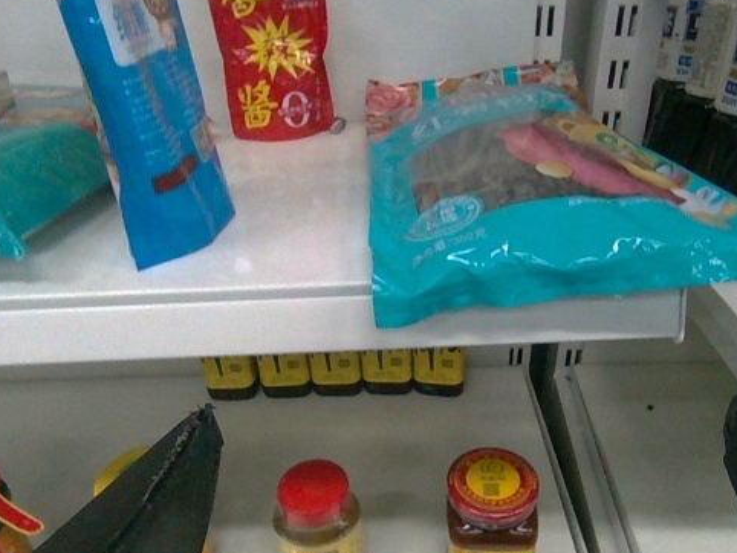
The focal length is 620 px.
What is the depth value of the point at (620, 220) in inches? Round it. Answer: Estimated at 12 inches.
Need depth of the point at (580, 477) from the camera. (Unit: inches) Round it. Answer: Roughly 24 inches.
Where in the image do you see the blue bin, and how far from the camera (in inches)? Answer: I don't see any blue bin in this image.
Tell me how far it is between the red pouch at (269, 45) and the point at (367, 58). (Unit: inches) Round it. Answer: 4 inches or so.
